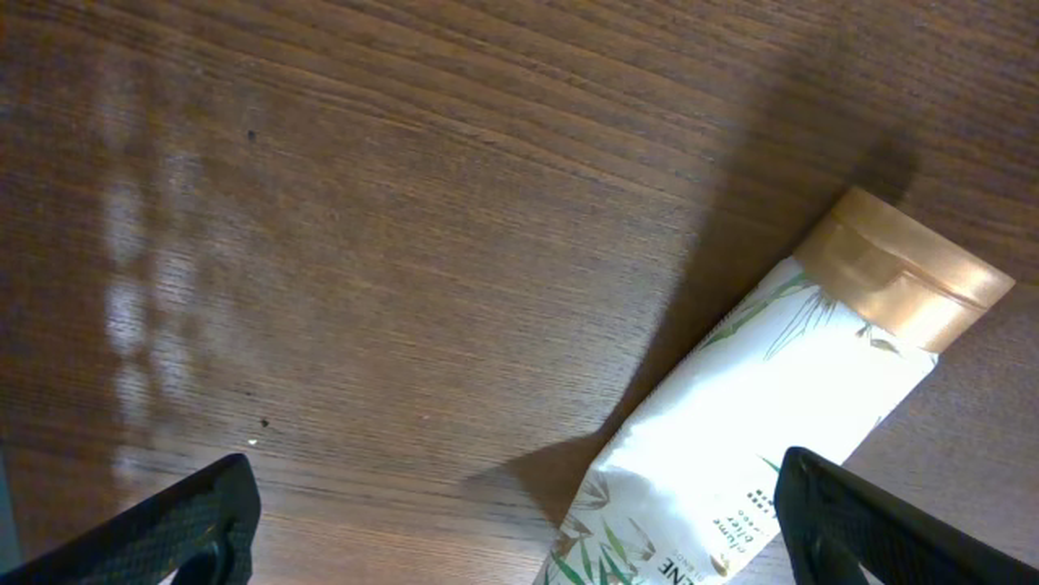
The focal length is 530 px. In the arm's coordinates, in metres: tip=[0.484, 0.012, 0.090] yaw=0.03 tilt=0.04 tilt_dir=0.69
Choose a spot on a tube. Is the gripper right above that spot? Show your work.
Tube: at (832, 340)
Going straight down, the gripper lands at: (509, 276)
Offset right in the image ~ 0.090 m
Offset up in the image ~ -0.002 m
Image right, in the arm's axes = (cos(yaw), sin(yaw)) = (cos(0.03), sin(0.03)) = (1.000, 0.030)
Image up, in the arm's axes = (-sin(yaw), cos(yaw)) = (-0.030, 1.000)
Move = offset right * image right + offset up * image up = 0.090 * (1.000, 0.030) + (-0.002) * (-0.030, 1.000) = (0.090, 0.001) m
Target = tip + move = (0.484, 0.012) + (0.090, 0.001) = (0.574, 0.013) m
Distance to move = sqrt(0.090**2 + 0.001**2) = 0.090 m
Lined up (within 0.02 m)? 0.090 >= 0.02, so no
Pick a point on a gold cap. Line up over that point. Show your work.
Gold cap: at (911, 281)
Going straight down, the gripper lands at: (509, 276)
Offset right in the image ~ 0.103 m
Offset up in the image ~ 0.018 m
Image right, in the arm's axes = (cos(yaw), sin(yaw)) = (cos(0.03), sin(0.03)) = (1.000, 0.030)
Image up, in the arm's axes = (-sin(yaw), cos(yaw)) = (-0.030, 1.000)
Move = offset right * image right + offset up * image up = 0.103 * (1.000, 0.030) + 0.018 * (-0.030, 1.000) = (0.102, 0.021) m
Target = tip + move = (0.484, 0.012) + (0.102, 0.021) = (0.586, 0.033) m
Distance to move = sqrt(0.102**2 + 0.021**2) = 0.104 m
Lined up before the move (within 0.02 m)? 0.104 >= 0.02, so no
